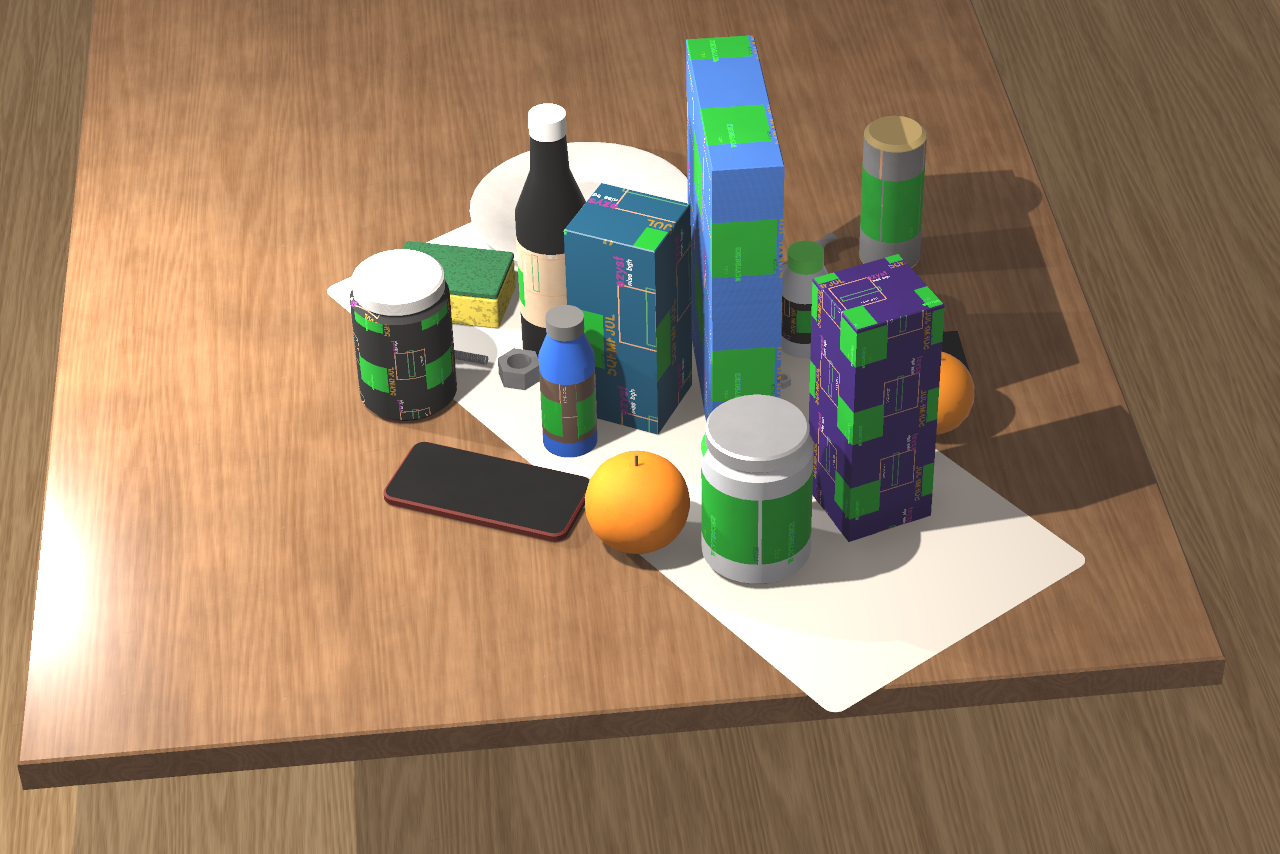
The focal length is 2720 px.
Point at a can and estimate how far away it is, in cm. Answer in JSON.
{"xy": [892, 189], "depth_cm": 230.9}
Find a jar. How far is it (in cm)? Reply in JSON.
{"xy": [403, 335], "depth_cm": 216.3}
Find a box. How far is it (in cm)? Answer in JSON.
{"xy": [734, 221], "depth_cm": 203.3}
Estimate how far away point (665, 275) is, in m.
2.13
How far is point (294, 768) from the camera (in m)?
2.99
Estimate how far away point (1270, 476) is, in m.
3.34
